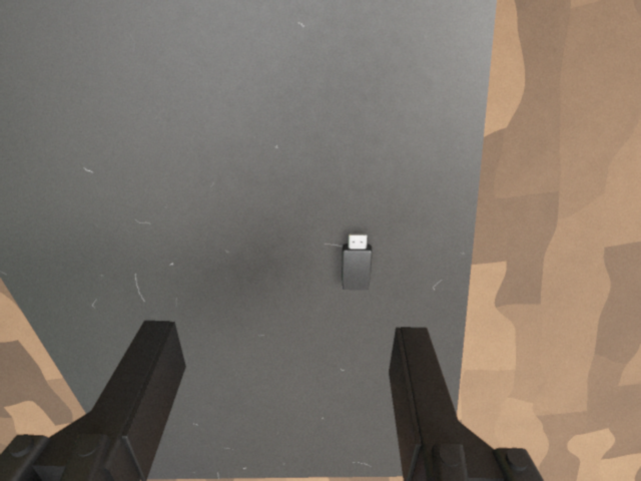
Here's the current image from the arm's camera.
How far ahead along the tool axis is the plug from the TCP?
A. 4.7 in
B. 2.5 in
B.
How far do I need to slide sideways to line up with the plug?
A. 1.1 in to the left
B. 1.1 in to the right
B.
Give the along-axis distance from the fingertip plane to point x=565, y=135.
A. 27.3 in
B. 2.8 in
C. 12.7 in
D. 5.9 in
B.
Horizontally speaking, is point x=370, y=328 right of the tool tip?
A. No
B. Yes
B.
